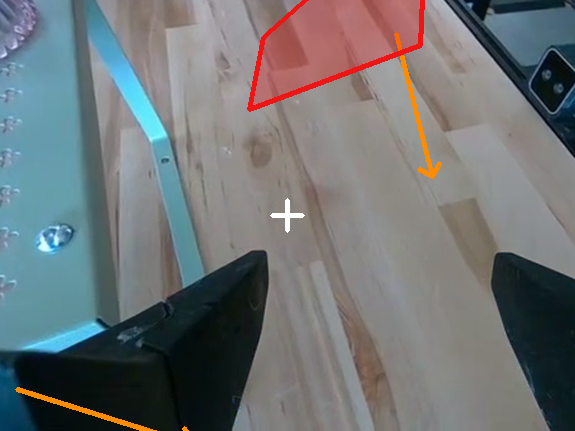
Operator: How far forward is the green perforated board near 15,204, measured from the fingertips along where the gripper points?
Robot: 1.4 centimeters
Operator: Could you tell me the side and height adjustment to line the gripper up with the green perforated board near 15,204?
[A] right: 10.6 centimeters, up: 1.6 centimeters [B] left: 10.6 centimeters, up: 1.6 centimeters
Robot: B
